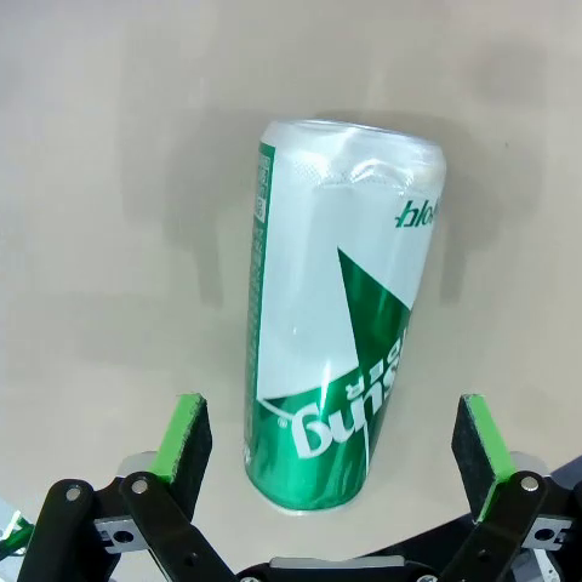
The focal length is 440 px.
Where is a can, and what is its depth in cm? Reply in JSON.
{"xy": [348, 197], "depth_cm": 10.4}
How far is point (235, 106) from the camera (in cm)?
13.8
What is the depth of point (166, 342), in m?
0.181
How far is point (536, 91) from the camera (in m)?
0.135
